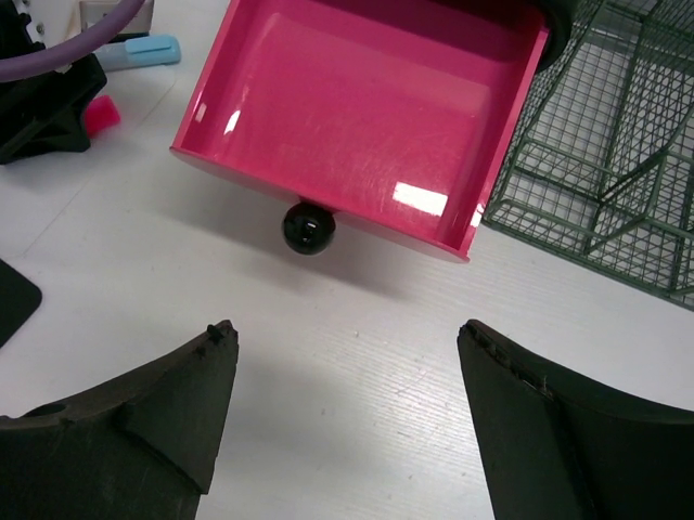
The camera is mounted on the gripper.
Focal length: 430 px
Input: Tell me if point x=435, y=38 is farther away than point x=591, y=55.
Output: No
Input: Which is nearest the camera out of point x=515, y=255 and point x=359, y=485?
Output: Point x=359, y=485
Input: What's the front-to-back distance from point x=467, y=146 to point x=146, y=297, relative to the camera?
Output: 8.2 cm
